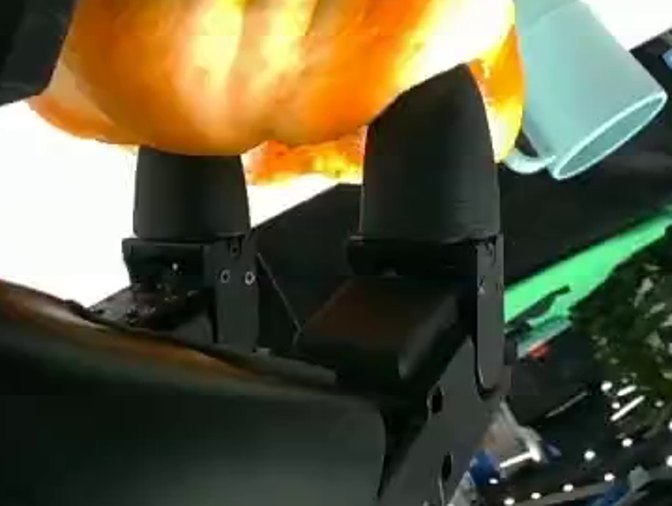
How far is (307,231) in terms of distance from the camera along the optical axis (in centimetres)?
83.4

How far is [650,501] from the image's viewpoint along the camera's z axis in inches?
182.46

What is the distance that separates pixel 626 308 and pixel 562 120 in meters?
3.762

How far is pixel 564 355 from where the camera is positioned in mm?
3274

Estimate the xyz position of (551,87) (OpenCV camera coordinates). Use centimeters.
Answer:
(11.5, -8.9, 38.3)

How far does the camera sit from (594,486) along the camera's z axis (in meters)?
4.787

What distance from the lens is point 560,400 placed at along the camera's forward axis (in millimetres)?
3185

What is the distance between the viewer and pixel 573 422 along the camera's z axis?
322.8cm

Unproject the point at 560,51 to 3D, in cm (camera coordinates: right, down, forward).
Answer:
(12.1, -10.9, 38.4)

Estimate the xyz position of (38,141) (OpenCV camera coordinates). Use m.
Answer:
(-0.116, -0.044, 0.294)

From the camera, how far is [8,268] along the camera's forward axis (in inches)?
14.52

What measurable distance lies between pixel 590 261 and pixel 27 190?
82.5cm

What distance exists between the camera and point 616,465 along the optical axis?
4.771 meters

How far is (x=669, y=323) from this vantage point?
3.809 m
